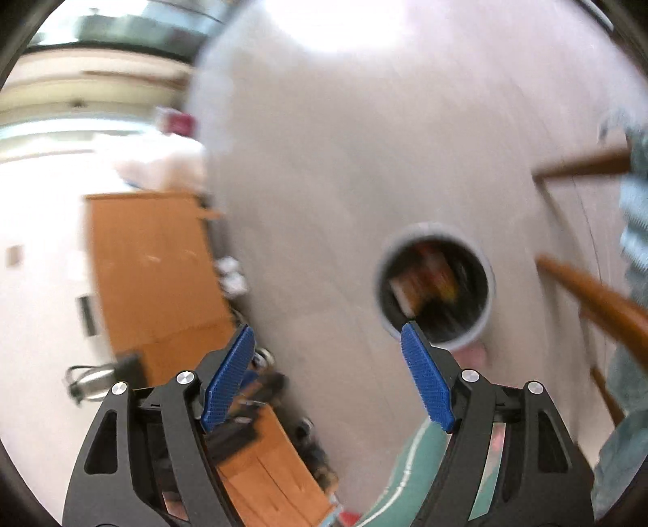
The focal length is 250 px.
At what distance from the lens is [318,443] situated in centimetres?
101.5

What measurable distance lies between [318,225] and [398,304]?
1.362 ft

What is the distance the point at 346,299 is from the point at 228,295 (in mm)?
550

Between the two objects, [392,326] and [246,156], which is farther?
[246,156]

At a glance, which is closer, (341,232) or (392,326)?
(392,326)

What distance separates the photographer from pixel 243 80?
0.955 m

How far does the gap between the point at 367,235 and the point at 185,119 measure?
4.463 feet

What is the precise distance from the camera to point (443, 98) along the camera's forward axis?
0.521m

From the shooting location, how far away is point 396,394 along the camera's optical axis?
74.1cm

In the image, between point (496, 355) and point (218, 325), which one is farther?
point (218, 325)

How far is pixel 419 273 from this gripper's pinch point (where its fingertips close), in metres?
0.468

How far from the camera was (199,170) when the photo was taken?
111.3 cm

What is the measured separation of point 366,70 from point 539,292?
0.837 meters

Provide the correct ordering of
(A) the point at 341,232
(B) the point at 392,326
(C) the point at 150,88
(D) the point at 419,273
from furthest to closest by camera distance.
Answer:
(C) the point at 150,88
(A) the point at 341,232
(D) the point at 419,273
(B) the point at 392,326

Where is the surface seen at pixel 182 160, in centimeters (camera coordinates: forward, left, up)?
(101.0, 72.5, 51.8)

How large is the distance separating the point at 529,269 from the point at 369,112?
639 millimetres

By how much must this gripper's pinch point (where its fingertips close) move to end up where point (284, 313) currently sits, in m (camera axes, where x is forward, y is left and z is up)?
(0.851, 0.174, -0.161)

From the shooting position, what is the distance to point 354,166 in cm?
71.7

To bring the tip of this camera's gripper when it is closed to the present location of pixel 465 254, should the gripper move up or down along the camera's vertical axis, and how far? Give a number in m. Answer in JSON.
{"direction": "up", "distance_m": 0.055}

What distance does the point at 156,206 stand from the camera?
0.808m

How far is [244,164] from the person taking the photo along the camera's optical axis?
1.004 metres

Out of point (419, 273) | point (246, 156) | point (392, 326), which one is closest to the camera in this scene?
point (392, 326)

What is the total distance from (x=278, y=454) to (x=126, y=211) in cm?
114.8

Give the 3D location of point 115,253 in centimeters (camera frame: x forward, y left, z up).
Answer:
(63.6, 74.4, 3.7)

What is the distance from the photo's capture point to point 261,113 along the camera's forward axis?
2.980 ft

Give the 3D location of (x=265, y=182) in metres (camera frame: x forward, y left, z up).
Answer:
(0.940, 0.251, 0.330)

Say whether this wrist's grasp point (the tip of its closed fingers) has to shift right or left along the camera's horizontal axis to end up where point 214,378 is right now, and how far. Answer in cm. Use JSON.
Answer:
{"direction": "left", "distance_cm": 4.0}
